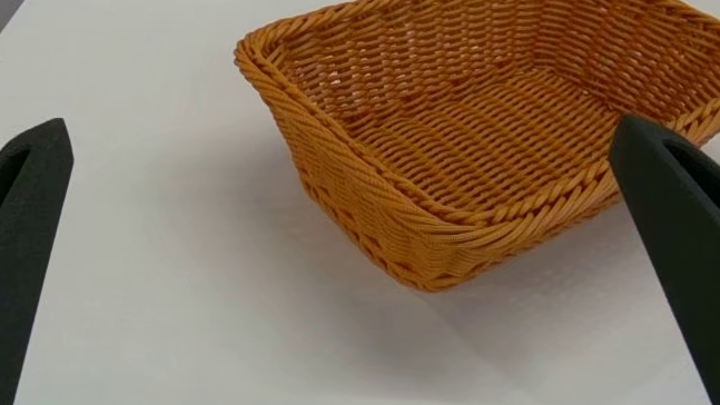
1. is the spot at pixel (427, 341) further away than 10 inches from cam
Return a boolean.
true
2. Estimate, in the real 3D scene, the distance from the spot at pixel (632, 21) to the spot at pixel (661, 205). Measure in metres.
0.430 metres
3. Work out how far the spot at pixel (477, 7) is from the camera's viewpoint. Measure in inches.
19.6 inches
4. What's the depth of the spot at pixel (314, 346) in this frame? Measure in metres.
0.357 metres
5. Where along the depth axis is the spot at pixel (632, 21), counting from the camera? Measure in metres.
0.499 metres
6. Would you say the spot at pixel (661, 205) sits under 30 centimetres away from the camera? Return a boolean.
true
